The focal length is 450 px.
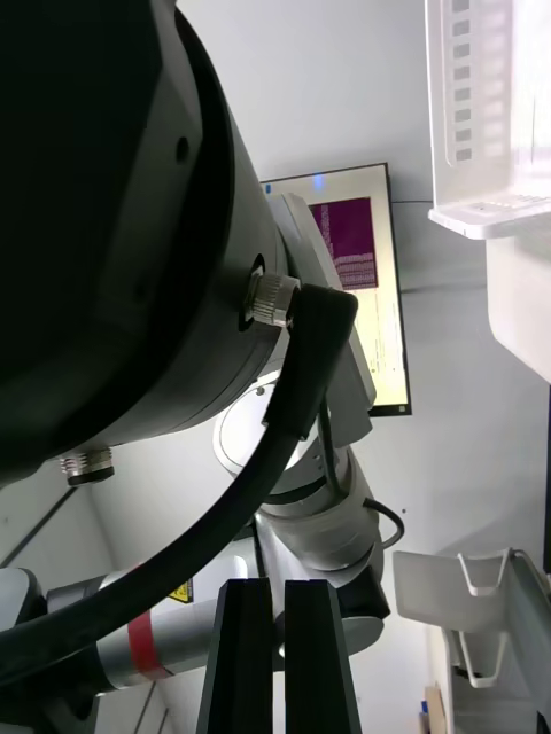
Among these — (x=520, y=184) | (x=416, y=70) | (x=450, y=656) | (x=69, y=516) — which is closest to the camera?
(x=520, y=184)

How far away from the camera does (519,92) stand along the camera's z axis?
1.857 ft

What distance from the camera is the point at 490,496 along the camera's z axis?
2539 mm

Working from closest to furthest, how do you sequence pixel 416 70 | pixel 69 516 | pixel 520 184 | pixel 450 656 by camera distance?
pixel 520 184, pixel 416 70, pixel 450 656, pixel 69 516

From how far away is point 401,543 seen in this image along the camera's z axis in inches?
108.35

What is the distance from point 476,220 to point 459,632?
7.977ft

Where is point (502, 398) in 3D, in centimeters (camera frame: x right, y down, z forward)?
(118.4, 15.2, 228.7)

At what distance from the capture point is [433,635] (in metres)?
2.641

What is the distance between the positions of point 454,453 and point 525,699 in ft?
4.298

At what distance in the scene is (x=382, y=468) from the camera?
2572 millimetres

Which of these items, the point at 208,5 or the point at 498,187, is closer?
the point at 498,187

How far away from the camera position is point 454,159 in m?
0.634

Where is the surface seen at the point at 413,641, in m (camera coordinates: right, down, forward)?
(0.970, 1.842, 3.008)

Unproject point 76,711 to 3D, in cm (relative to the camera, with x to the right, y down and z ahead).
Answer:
(-15.8, 28.1, 36.4)

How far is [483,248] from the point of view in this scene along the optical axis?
201.7 cm

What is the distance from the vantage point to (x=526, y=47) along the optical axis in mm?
537

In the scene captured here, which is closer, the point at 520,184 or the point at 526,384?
the point at 520,184

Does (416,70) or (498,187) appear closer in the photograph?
(498,187)

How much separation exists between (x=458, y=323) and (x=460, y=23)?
173.7 centimetres

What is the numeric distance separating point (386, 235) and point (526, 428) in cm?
129.4

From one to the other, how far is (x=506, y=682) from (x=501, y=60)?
282.3 cm

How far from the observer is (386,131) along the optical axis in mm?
1976

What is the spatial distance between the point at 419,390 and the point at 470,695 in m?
1.685
